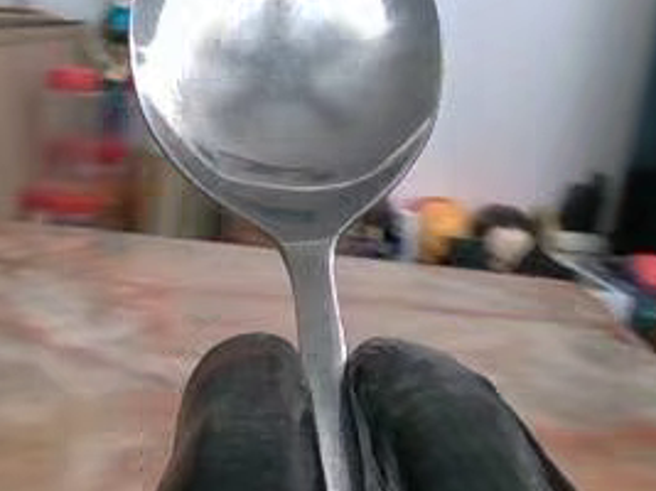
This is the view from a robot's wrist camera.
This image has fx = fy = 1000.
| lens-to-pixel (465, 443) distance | 7.4 centimeters |
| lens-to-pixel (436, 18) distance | 13.1 centimeters |
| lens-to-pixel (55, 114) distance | 105.9 centimeters |
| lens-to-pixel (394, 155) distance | 12.7 centimeters |
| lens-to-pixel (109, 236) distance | 80.3 centimeters |
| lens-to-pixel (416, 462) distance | 7.3 centimeters |
